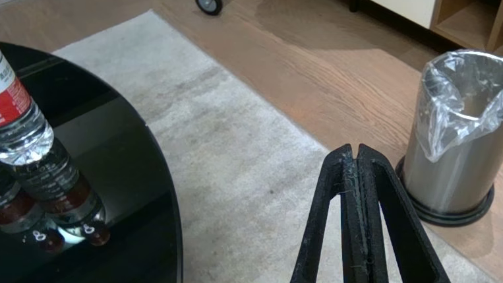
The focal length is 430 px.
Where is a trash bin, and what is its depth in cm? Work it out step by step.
Position in the image: (480, 94)
Edge pixels: (453, 226), (499, 56)
Apparent size = √((499 − 453)² + (226 − 56)²) = 176 px
Physical size ≈ 36.0 cm
Distance = focal length × physical size / apparent size = 430 × 36.0 / 176 = 88.0 cm
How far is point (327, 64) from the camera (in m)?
1.340
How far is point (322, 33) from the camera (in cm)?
144.3
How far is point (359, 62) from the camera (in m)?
1.342
